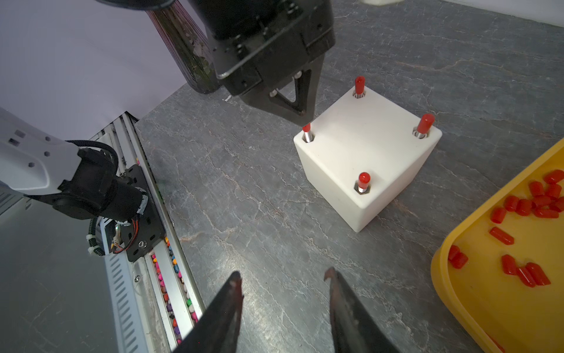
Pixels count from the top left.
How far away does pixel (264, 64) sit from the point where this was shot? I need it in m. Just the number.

0.101

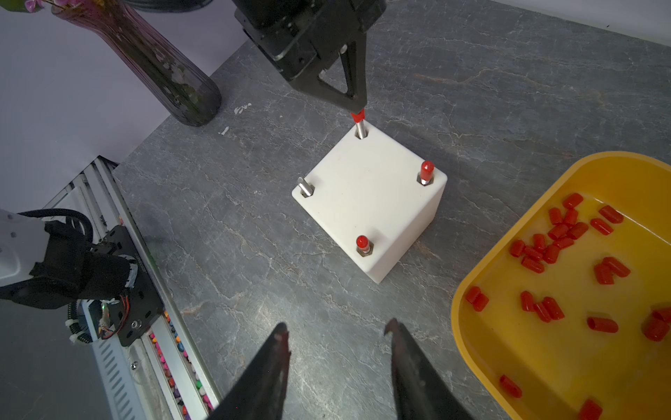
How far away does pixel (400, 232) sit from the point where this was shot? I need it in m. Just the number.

0.201

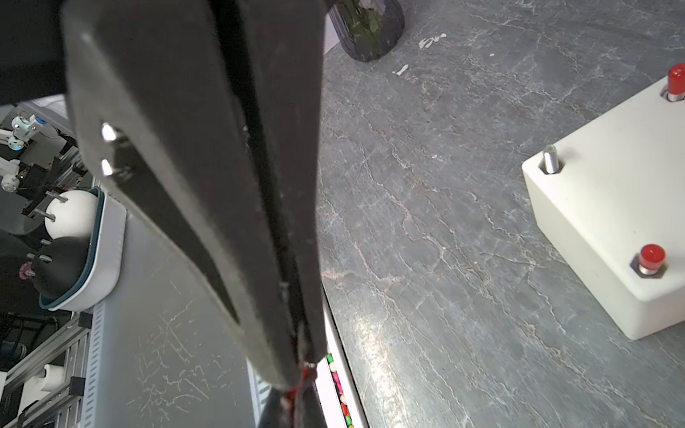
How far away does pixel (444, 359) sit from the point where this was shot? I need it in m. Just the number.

0.368

